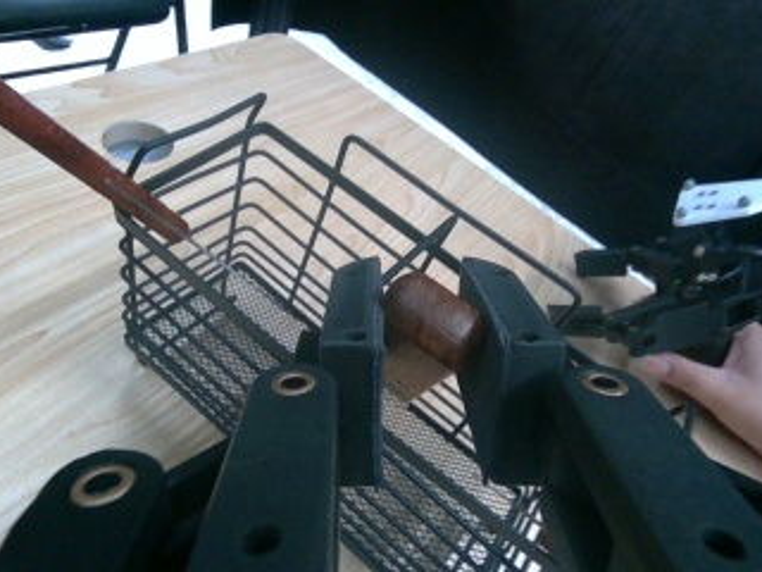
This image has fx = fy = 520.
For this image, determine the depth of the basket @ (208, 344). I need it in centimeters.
Roughly 29.5cm
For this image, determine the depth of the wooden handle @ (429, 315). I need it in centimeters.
Roughly 9.3cm
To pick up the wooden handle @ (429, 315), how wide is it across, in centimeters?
Roughly 1.1cm
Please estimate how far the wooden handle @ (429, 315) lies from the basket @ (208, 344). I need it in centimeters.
Roughly 22.8cm
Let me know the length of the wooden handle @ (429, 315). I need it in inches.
Roughly 0.7in
